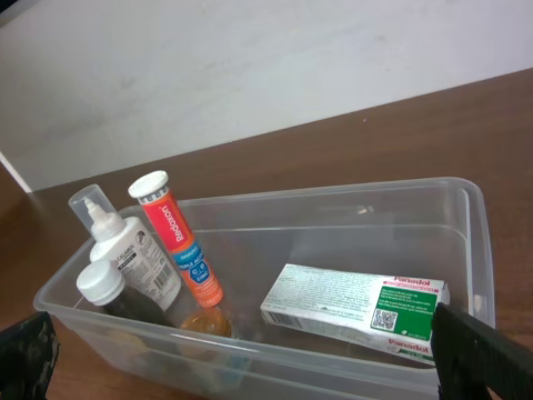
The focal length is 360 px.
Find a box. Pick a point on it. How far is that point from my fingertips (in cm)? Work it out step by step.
Where the fingertips would meet: pixel (228, 331), depth: about 9.5 cm
Box: pixel (354, 309), depth: about 24.4 cm
Ahead = object depth - fingertip depth = 24.4 - 9.5 = 14.9 cm
Right of the fingertips: about 8.6 cm
Down from the fingertips: about 4.1 cm
Total distance = sqrt(ahead^2 + right^2 + down^2) = sqrt(14.9^2 + 8.6^2 + 4.1^2) = 17.7 cm
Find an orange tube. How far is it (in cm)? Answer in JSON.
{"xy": [173, 250], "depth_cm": 31.9}
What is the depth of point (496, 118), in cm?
41.8
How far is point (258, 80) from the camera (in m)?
0.62
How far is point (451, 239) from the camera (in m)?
0.23
